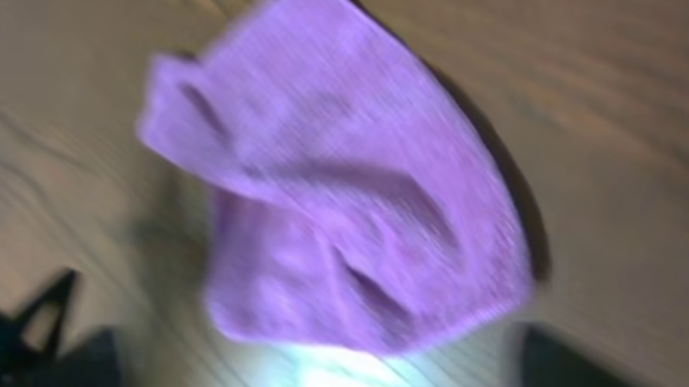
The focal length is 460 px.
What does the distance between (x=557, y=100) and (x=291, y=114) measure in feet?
0.578

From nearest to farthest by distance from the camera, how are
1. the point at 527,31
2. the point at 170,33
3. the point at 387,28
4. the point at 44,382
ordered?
the point at 44,382
the point at 527,31
the point at 387,28
the point at 170,33

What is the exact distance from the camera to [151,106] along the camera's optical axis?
397 millimetres

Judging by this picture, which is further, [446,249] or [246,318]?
[246,318]

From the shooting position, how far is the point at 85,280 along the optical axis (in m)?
0.423

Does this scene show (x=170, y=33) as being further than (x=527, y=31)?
Yes

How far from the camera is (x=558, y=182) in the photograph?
0.873 feet

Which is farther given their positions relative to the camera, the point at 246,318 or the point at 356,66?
the point at 246,318

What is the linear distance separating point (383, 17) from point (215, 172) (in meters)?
0.172

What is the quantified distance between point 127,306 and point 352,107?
0.883ft

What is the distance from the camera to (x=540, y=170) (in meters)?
0.270

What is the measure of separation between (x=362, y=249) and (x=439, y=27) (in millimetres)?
154

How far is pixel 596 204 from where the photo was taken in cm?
25.8

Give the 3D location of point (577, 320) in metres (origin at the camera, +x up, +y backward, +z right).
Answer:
(-0.069, -0.257, 0.126)

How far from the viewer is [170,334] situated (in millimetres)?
374

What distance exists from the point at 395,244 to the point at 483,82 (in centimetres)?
11.4

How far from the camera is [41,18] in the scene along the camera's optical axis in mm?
482

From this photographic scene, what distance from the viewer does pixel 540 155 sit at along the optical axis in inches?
10.65

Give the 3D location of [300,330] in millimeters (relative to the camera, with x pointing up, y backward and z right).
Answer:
(-97, -325, -32)

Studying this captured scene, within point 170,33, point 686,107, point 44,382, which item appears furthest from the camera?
point 170,33

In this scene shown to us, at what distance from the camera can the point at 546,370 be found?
0.079 m

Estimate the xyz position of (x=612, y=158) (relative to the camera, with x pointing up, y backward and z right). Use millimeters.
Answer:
(19, -256, 144)

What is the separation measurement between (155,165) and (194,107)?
0.066 meters
